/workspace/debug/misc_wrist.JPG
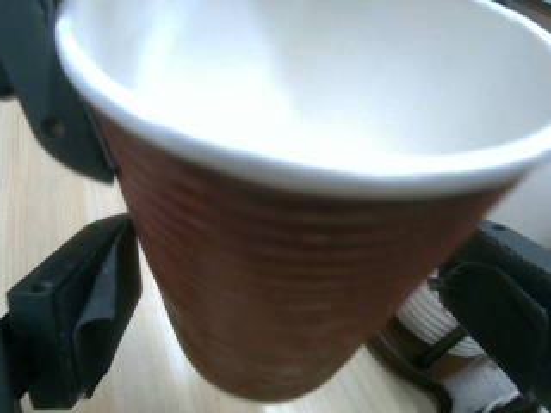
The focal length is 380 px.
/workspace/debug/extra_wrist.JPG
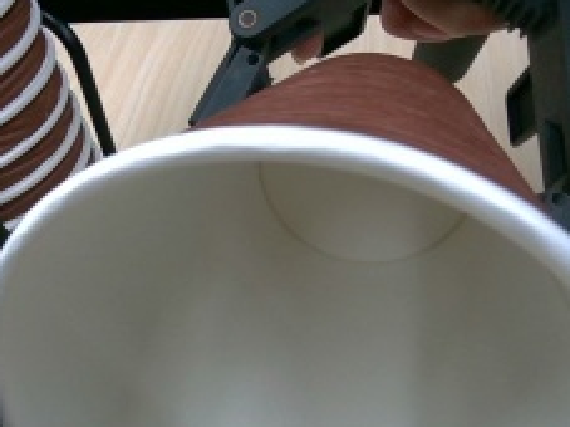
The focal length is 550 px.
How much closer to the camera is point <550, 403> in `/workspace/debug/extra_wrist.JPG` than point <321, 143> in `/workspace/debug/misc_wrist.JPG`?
2.5 centimetres
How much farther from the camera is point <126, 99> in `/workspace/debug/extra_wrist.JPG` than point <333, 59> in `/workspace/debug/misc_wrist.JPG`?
28.6 centimetres
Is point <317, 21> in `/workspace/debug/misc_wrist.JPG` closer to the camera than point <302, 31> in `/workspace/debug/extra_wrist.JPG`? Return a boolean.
true
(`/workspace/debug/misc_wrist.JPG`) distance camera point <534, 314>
~6.6 centimetres
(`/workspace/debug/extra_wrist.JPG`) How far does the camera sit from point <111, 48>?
~41.8 centimetres
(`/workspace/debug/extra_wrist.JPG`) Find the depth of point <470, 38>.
~21.4 centimetres
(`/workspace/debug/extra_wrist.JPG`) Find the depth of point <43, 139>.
~19.0 centimetres
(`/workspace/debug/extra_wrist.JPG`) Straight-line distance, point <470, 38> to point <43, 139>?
~16.2 centimetres
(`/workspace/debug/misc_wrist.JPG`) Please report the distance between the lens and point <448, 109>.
~7.5 centimetres
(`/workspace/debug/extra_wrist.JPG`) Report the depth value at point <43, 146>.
~19.1 centimetres
